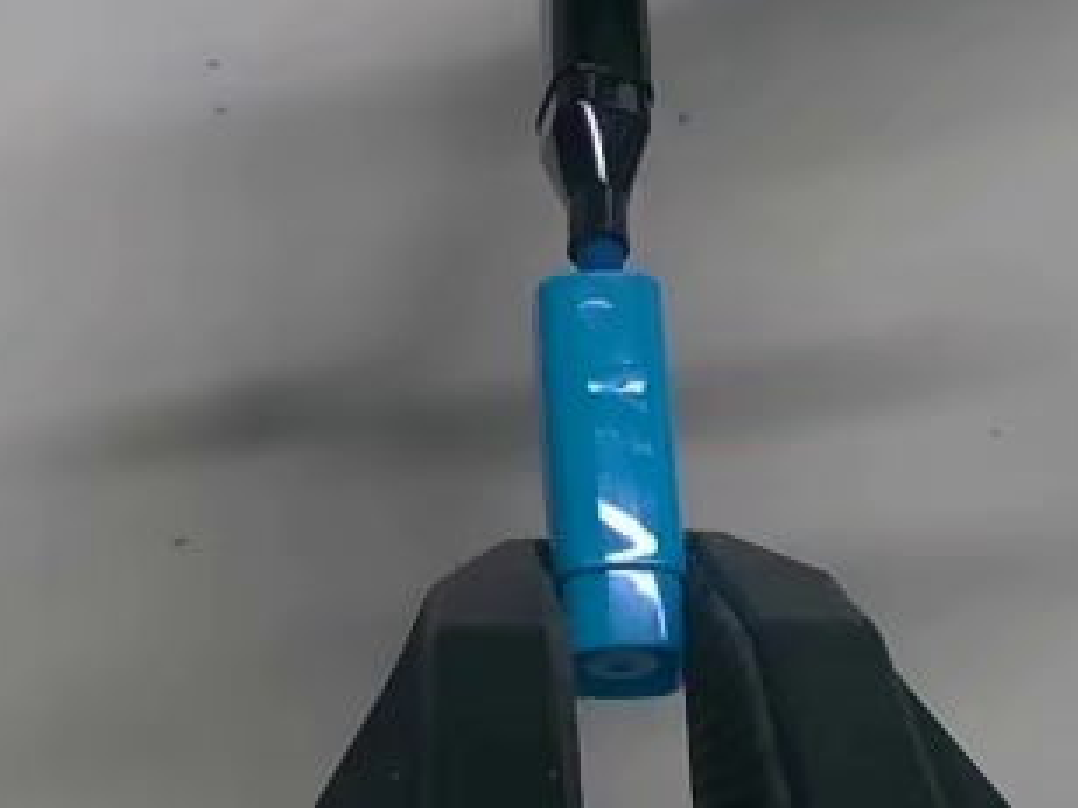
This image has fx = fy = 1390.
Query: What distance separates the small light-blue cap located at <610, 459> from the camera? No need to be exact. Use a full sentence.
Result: The range from the camera to the small light-blue cap located at <610, 459> is 10 cm.
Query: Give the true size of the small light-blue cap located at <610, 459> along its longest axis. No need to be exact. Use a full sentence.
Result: From one end to the other, the small light-blue cap located at <610, 459> is roughly 3 cm.
